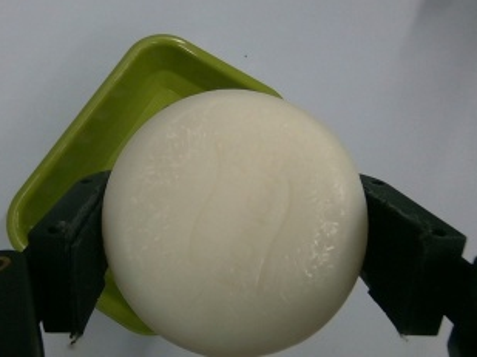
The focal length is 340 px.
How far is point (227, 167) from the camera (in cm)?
7.6
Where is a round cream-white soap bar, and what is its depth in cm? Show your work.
Pixel: (235, 218)
Edges: (104, 222), (366, 222)
Apparent size = 366 - 104 = 262 px
Actual size ≈ 6.0 cm
Depth = focal length * actual size / apparent size = 340 * 6.0 / 262 = 7.8 cm
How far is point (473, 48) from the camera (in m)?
0.233
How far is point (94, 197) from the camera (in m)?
0.081
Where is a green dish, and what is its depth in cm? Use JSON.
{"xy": [167, 70], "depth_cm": 19.3}
